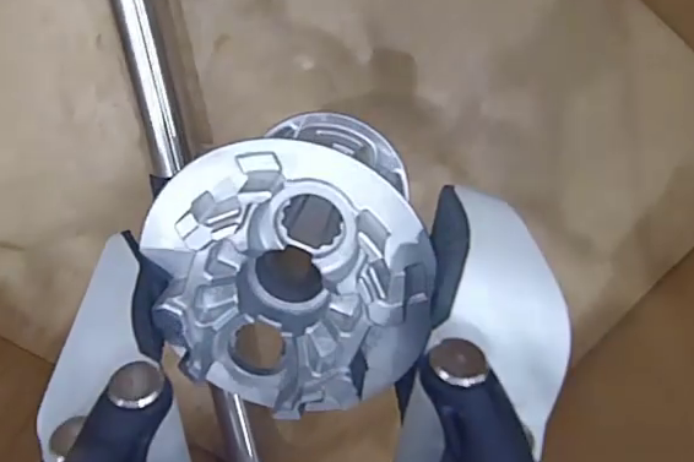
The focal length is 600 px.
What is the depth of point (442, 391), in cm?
8.3
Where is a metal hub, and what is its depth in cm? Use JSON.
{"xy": [345, 261], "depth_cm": 11.0}
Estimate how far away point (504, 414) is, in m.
0.081
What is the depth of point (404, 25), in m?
0.190
